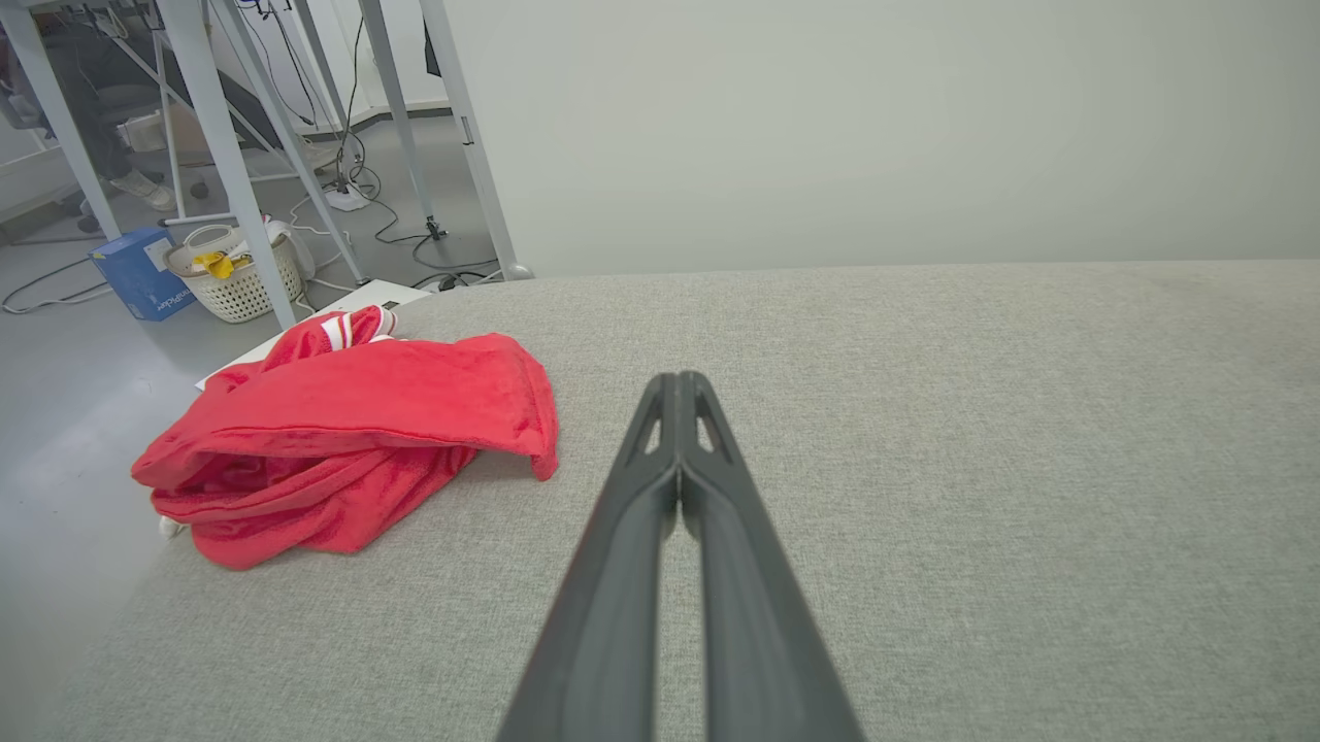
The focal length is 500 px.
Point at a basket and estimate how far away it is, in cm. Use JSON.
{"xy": [235, 300], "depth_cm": 105.1}
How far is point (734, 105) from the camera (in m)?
0.540
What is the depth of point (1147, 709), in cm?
16.0
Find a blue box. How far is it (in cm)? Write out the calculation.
Pixel: (153, 292)
Opposite edges: (124, 234), (165, 317)
Size in pixels = √((165 − 124)² + (317 − 234)²) = 93 px
True size ≈ 19.7 cm
Depth = focal length × true size ÷ size in pixels = 500 × 19.7 ÷ 93 = 105.9 cm
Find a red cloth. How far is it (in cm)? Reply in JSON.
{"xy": [318, 439], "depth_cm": 21.9}
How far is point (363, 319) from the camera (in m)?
0.344
